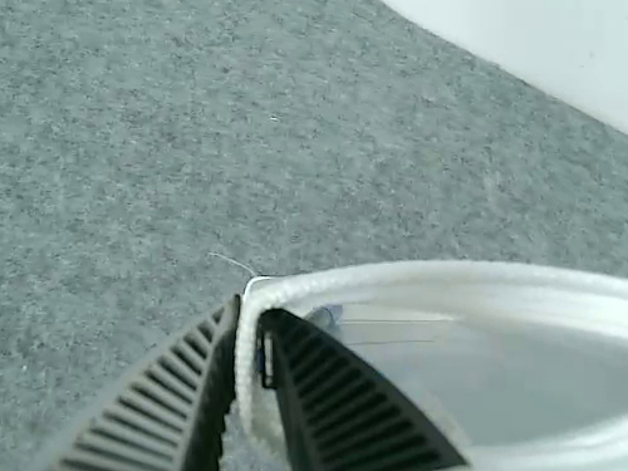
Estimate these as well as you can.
### Compared with the point at (x=553, y=199), is the point at (x=163, y=142) farther from the camera? Yes or no?
No.

### Compared with the point at (x=553, y=38), is the point at (x=55, y=186) farther from the camera? Yes or no?
No.

### Compared with the point at (x=569, y=35), is the point at (x=400, y=449) farther from the camera? Yes or no?
No.

### Is the point at (x=369, y=450) nearer than 48 millimeters to the camera or not? Yes or no?
No.

